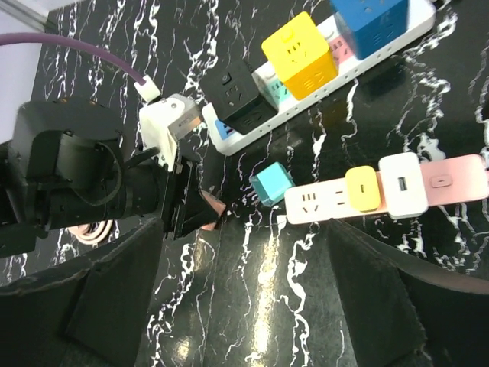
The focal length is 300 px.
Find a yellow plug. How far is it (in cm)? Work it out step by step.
Position in the image: (299, 53)
Opposite edges: (281, 28), (320, 86)
Size in pixels = √((320 - 281)² + (86 - 28)²) = 70 px
Actual size ≈ 7.9 cm
Distance = focal length × actual size / size in pixels = 300 × 7.9 / 70 = 33.9 cm
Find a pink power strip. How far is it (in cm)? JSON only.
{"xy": [454, 180], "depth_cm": 29.0}
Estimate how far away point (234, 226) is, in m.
0.422
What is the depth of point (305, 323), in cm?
36.0
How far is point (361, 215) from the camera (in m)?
0.348
